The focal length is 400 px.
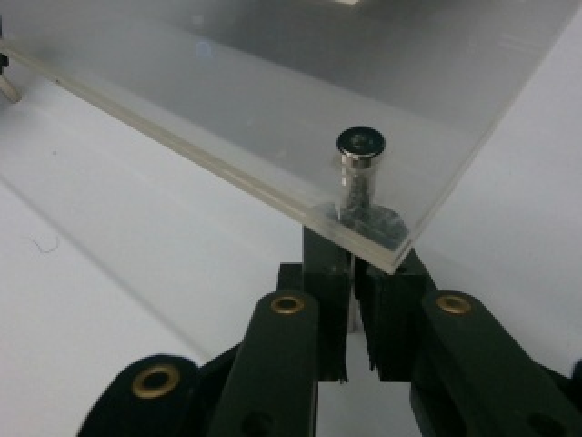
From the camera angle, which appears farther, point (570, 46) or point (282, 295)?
point (570, 46)

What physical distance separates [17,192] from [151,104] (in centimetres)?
7.1

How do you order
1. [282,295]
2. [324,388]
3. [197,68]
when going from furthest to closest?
[197,68] > [324,388] > [282,295]

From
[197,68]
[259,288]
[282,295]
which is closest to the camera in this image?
[282,295]

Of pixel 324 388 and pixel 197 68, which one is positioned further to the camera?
pixel 197 68

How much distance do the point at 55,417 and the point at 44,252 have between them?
65 millimetres

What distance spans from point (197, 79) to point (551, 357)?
183 millimetres

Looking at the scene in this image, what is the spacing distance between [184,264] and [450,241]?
9.1 centimetres

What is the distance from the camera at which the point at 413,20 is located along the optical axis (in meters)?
0.19

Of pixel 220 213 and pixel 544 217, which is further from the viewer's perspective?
pixel 220 213

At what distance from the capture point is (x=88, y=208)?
0.17 m

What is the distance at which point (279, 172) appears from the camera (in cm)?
14.9

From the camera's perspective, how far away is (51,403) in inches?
4.98

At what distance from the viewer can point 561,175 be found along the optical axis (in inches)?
5.06

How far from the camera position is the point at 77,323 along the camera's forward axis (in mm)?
140

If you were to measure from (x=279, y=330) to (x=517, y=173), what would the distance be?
111 millimetres

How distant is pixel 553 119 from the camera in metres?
0.14

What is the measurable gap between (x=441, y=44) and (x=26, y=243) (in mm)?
196

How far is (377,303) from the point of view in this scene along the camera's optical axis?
0.07m

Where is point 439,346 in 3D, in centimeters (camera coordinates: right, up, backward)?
(2.3, -2.0, -6.0)

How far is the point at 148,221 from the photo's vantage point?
15.7cm

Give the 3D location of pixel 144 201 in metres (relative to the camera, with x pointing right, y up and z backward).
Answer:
(-0.059, 0.007, -0.163)

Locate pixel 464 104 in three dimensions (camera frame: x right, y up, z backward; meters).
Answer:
(0.069, 0.045, -0.152)
